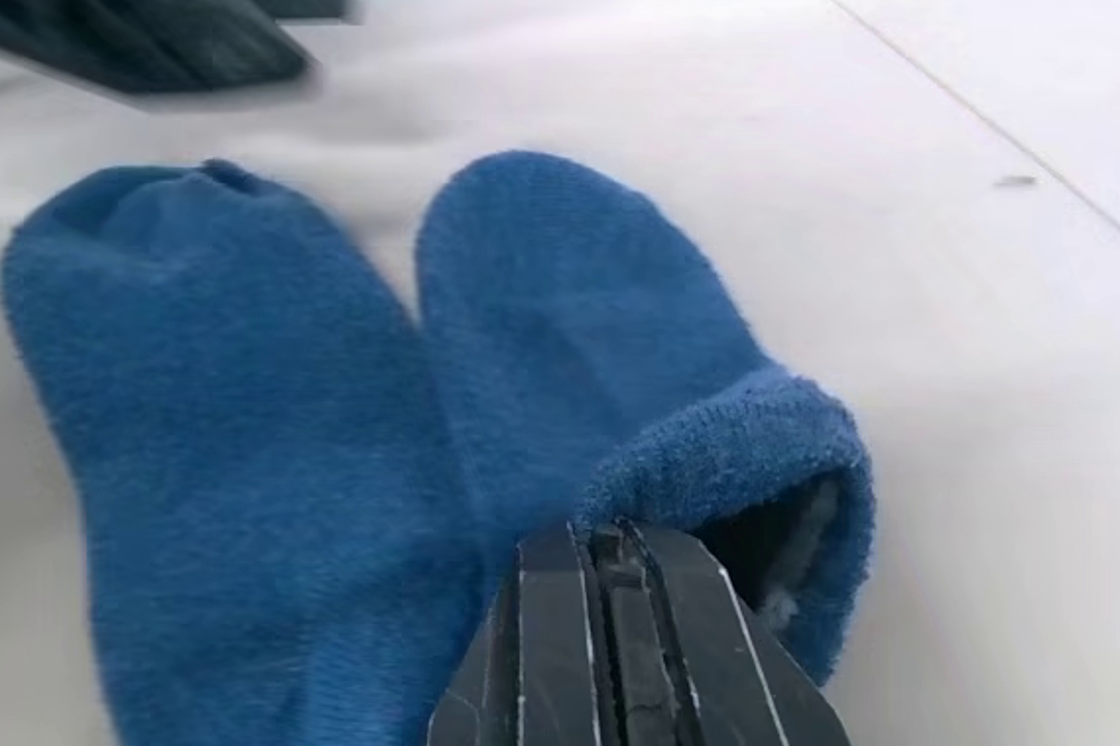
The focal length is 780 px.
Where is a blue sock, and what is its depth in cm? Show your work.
Position in the image: (609, 382)
Edge pixels: (431, 353), (867, 465)
Size in the image = √((867 − 431)² + (465 − 353)²) = 450 px
Physical size ≈ 6.7 cm
Depth = focal length × physical size ÷ size in the image = 780 × 6.7 ÷ 450 = 11.6 cm
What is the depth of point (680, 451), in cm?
9.6
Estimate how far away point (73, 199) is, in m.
0.167
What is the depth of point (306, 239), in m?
0.150
